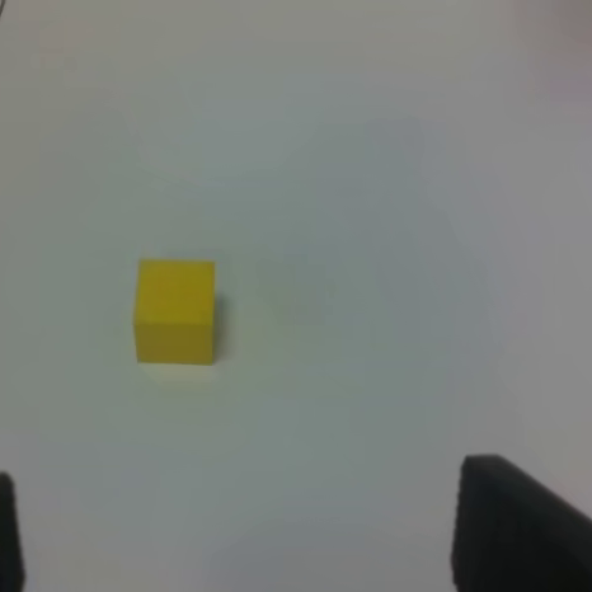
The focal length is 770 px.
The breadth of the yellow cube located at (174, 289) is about 38 mm.
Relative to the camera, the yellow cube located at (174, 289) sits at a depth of 390 mm.
